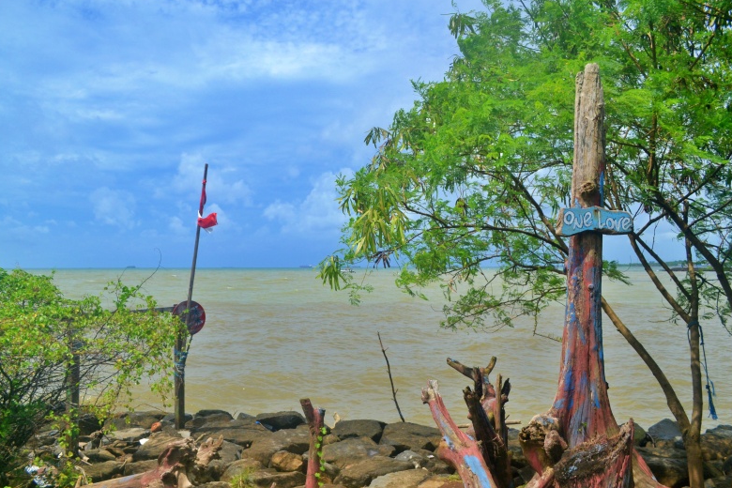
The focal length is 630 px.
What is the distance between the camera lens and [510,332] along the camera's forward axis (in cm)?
2737

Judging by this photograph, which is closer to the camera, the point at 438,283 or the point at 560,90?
the point at 560,90

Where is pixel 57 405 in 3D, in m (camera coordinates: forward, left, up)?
(6.58, 3.23, -1.70)

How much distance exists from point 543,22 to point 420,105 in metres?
2.08

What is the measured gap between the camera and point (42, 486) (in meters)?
6.47

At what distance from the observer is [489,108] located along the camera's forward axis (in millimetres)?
6758

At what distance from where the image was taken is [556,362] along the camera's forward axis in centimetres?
2101

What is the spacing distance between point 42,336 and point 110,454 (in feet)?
8.36

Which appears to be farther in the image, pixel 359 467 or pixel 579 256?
pixel 359 467

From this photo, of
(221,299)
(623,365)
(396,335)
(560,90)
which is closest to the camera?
(560,90)

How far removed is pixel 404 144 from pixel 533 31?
8.31 ft

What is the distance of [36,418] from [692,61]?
7.69m

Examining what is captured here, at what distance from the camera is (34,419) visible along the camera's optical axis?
6.39 meters

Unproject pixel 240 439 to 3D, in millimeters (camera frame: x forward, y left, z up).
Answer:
(9552, 1903, -2973)

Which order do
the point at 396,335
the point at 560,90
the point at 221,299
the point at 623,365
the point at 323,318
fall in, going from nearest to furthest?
the point at 560,90, the point at 623,365, the point at 396,335, the point at 323,318, the point at 221,299

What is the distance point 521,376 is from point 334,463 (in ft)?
35.1

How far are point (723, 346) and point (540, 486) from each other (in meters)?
22.1

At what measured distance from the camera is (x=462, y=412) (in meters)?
13.8

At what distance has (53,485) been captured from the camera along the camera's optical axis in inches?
258

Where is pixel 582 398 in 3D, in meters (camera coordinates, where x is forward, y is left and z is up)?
(4.81, -1.65, -1.18)

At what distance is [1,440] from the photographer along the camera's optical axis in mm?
6206

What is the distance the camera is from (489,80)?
837cm

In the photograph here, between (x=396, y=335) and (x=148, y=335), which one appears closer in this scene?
(x=148, y=335)
